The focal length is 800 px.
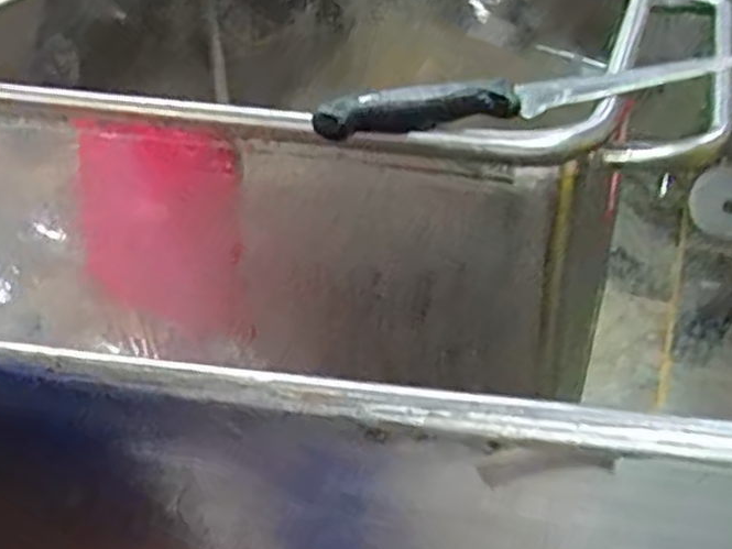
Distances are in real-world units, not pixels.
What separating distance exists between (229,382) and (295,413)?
3.3 centimetres

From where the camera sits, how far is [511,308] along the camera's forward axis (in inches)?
24.25

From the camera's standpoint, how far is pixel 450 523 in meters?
0.343

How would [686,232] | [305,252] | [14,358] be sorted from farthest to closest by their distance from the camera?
[686,232] → [305,252] → [14,358]

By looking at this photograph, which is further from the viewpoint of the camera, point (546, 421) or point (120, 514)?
point (120, 514)

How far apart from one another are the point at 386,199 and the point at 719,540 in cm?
32.5

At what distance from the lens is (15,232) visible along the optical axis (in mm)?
1203

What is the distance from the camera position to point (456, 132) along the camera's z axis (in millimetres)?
504

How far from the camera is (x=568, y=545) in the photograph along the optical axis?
13.18 inches

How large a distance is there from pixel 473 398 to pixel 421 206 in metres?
0.263

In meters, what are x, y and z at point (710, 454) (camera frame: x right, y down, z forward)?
(0.127, 0.067, 0.302)

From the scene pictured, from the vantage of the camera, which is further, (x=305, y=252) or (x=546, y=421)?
(x=305, y=252)

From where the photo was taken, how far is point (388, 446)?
0.328 m

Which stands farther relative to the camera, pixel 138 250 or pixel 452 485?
pixel 138 250

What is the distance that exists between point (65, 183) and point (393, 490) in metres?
1.018

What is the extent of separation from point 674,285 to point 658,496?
1.513 m

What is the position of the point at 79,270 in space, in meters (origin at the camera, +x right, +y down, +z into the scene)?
(-0.445, -0.007, 1.225)

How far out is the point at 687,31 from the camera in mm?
1019

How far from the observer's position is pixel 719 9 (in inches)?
37.64

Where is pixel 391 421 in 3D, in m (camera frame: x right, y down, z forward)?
(0.010, 0.060, 0.328)

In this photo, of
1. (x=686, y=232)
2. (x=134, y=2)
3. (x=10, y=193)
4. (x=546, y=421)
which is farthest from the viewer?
(x=686, y=232)

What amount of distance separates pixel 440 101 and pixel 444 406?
0.246 meters

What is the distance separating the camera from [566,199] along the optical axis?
1.726ft
